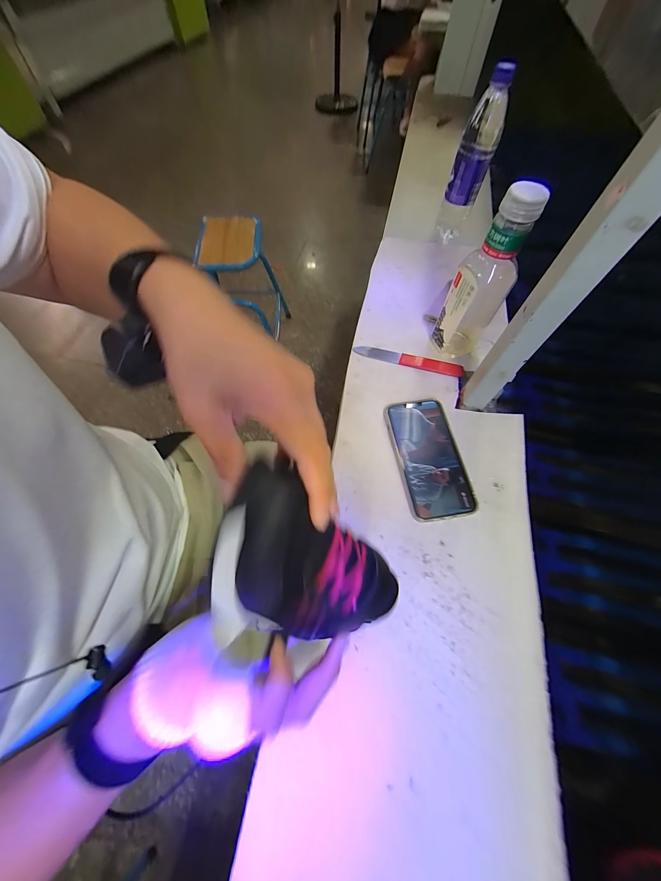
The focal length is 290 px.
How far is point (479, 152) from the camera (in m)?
0.503
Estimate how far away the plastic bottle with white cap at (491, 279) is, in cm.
37.7
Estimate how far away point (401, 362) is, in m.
0.446
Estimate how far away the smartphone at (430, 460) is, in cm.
37.3
